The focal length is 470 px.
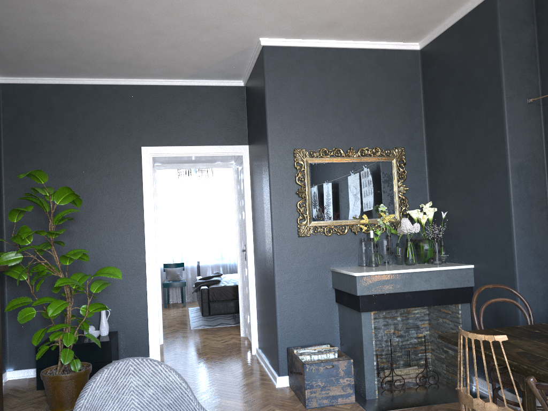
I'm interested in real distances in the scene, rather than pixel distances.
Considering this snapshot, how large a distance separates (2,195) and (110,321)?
1.65m

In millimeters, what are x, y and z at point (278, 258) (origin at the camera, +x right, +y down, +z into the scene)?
(39, 389, 4094)

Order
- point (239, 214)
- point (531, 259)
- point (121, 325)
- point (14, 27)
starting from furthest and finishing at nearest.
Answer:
point (239, 214)
point (121, 325)
point (14, 27)
point (531, 259)

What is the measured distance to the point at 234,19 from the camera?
3740 mm

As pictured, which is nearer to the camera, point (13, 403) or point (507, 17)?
point (507, 17)

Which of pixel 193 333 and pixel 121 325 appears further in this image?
pixel 193 333

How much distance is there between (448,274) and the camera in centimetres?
374

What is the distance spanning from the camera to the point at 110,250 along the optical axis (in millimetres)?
4910

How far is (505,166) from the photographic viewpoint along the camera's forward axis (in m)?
3.36

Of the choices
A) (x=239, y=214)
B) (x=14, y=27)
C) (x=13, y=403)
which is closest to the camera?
(x=14, y=27)

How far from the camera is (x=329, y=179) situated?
4195mm

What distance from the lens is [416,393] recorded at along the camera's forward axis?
370 cm

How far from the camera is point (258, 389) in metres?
3.99

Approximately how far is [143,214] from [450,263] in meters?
3.06

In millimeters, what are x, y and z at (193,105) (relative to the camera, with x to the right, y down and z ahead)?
(-874, -1172, 5152)

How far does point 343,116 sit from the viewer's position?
168 inches

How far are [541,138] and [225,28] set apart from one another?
8.40ft

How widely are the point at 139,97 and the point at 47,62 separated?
929mm

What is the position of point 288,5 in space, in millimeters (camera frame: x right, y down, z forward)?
(110, -1554, 3555)

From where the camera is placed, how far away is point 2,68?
14.8ft

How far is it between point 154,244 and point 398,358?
266 centimetres

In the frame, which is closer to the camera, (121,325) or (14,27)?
(14,27)

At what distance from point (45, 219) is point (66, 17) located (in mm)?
2113
